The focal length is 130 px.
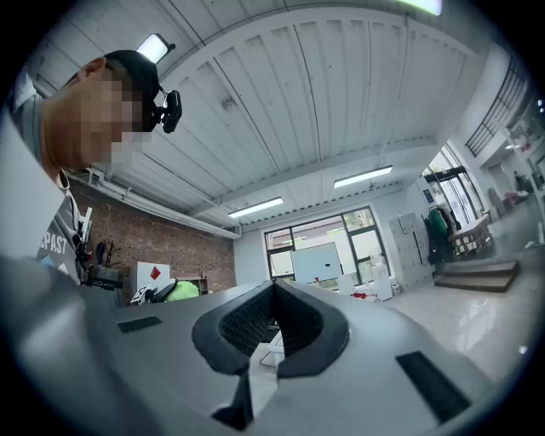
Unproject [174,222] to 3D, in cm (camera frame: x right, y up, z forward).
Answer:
(-237.8, -12.6, 262.8)

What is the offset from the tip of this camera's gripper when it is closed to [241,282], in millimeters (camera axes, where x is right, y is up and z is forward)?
(-1046, -2036, 3694)

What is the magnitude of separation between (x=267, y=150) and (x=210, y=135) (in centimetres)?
84.0

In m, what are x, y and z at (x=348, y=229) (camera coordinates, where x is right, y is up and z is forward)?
(2.169, -0.351, 3.416)

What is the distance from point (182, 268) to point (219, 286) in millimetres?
1320

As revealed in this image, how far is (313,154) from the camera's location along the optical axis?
2.067 m

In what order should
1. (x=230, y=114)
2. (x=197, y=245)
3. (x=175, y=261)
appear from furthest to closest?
1. (x=197, y=245)
2. (x=175, y=261)
3. (x=230, y=114)

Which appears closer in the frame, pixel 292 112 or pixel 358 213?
pixel 292 112

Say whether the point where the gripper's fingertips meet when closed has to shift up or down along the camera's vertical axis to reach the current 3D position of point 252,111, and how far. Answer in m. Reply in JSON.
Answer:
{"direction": "up", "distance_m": 1.270}

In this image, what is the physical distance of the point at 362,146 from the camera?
1.958 m

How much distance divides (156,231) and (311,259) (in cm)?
337.0

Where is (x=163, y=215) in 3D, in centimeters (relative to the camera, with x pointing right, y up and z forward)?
(-222.0, 3.2, 209.3)

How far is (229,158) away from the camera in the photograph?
1808mm

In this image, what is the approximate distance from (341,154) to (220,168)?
2.102m

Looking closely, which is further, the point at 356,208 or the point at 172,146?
the point at 356,208

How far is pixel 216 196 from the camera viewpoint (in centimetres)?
254.1

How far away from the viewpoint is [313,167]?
208.2 centimetres

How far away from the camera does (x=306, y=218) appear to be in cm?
383.4

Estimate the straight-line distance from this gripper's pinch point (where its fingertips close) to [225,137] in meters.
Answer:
1.851

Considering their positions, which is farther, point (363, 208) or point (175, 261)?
point (363, 208)

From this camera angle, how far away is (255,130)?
146.7 cm

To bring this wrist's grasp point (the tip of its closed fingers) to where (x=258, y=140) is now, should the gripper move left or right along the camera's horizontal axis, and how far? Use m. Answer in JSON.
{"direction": "left", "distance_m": 0.212}

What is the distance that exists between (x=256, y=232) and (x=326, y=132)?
11.044ft

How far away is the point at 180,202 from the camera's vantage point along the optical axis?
2.507m

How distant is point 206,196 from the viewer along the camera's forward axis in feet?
8.291

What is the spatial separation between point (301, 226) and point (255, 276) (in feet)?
7.033

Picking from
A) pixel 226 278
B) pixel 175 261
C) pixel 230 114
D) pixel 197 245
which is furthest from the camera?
pixel 226 278
